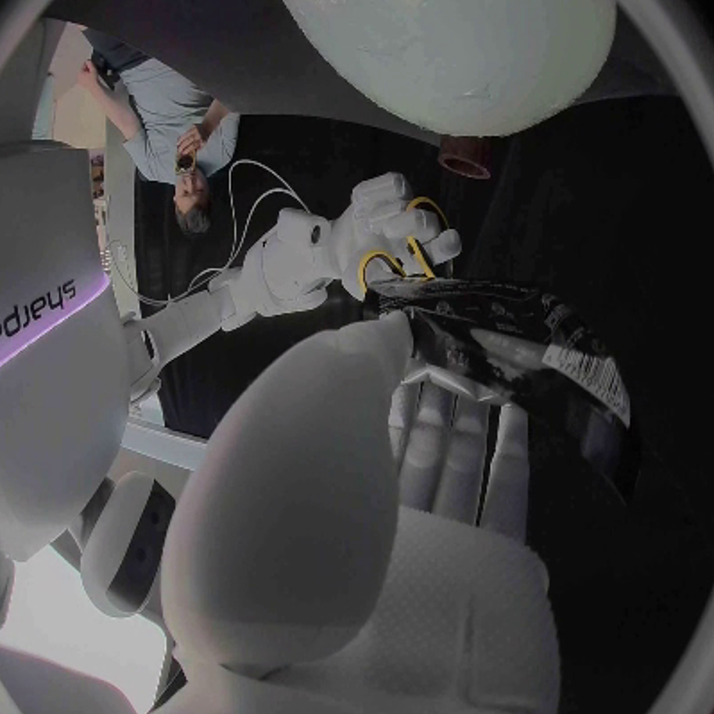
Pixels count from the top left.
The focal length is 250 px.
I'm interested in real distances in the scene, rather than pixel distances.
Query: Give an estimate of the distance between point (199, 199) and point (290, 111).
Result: The distance is about 62.7 cm.
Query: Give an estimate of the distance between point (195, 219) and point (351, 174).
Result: The distance is about 69.1 cm.
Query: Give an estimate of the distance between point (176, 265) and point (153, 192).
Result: The distance is about 36.9 cm.
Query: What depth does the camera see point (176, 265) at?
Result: Its depth is about 109.9 cm.
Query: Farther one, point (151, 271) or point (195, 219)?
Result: Point (151, 271) lies farther out.
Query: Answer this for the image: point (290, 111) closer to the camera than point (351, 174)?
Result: Yes
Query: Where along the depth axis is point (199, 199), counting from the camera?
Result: 83.4 cm, roughly.
